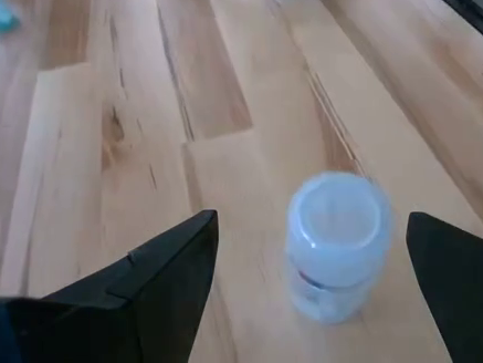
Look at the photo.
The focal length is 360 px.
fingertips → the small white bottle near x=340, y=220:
0.3 in
